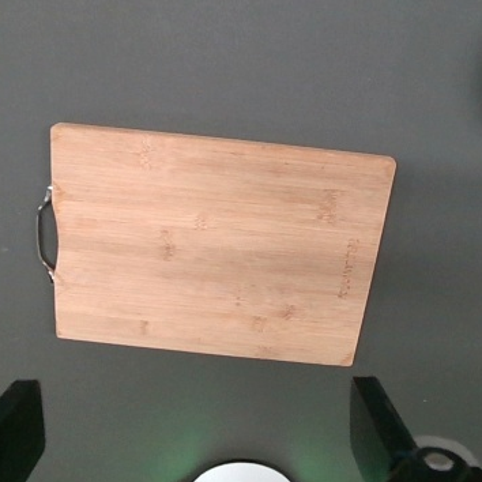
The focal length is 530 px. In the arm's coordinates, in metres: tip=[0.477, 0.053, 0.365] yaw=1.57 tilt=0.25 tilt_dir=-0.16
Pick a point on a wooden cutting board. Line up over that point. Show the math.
Wooden cutting board: at (214, 247)
Going straight down, the gripper lands at: (233, 153)
Gap right in the image ≈ -0.022 m
Gap up in the image ≈ -0.096 m
Image right, in the arm's axes = (cos(yaw), sin(yaw)) = (cos(1.57), sin(1.57)) = (0.001, 1.000)
Image up, in the arm's axes = (-sin(yaw), cos(yaw)) = (-1.000, 0.001)
Move = gap right · image right + gap up · image up = -0.022 · (0.001, 1.000) + (-0.096) · (-1.000, 0.001) = (0.096, -0.022) m
Target = tip + move = (0.477, 0.053) + (0.096, -0.022) = (0.573, 0.031) m
Length of the move = √(0.096² + (-0.022)²) = 0.098 m
Lined up before moving (within 0.02 m)? 0.098 ≥ 0.02, so no
